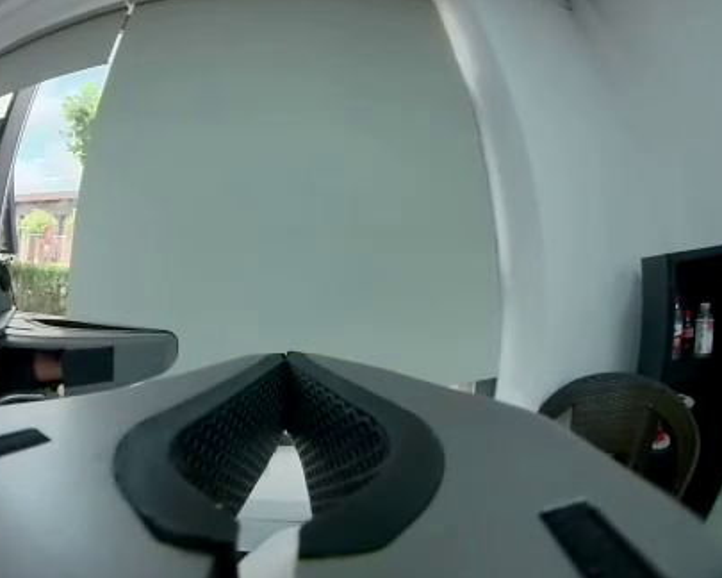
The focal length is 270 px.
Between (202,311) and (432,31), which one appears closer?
(202,311)

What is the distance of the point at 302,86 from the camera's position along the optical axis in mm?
852

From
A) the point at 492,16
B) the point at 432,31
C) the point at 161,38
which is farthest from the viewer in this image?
the point at 432,31

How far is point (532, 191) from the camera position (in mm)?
898

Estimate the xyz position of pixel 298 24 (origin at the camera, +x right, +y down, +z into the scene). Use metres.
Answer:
(-0.210, -1.177, 0.826)

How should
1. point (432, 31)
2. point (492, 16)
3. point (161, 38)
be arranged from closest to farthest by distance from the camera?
point (161, 38) → point (492, 16) → point (432, 31)

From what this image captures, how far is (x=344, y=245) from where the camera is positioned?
92.8 centimetres

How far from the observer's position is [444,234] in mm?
1018

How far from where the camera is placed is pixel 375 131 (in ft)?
3.063

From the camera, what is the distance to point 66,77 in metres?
0.550

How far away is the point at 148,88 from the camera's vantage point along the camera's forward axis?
0.686 metres

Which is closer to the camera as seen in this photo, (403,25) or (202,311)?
(202,311)

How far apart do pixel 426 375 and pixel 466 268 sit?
0.415m

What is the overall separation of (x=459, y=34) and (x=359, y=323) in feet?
4.655

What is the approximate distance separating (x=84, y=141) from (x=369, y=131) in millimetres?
1312

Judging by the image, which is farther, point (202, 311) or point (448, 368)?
point (448, 368)

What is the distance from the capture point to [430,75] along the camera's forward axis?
0.987 m

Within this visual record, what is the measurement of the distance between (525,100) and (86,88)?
212.2cm

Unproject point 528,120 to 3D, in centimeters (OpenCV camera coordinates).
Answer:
(68.4, -58.9, 87.7)

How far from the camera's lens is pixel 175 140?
746 millimetres

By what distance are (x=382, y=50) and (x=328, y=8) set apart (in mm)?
370

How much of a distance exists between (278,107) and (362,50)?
49.1 cm

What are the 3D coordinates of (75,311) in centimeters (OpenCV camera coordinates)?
(-106.1, 16.0, 69.1)
